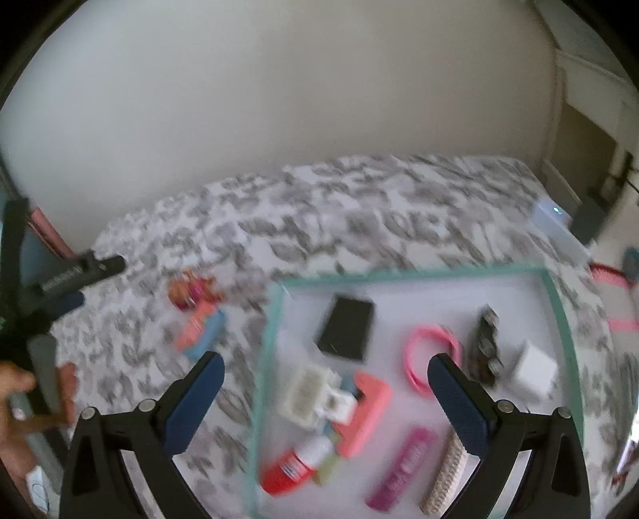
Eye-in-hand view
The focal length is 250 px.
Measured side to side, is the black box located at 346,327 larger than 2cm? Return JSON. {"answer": true}
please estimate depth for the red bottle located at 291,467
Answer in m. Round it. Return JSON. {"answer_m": 0.14}
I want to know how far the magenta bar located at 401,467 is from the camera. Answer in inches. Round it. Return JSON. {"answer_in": 6}
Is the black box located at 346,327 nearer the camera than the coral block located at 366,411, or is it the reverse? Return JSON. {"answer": "coral block"}
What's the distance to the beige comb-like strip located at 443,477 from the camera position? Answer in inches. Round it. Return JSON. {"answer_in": 5}
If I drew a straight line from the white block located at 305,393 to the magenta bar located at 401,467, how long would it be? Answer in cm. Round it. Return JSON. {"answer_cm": 10}
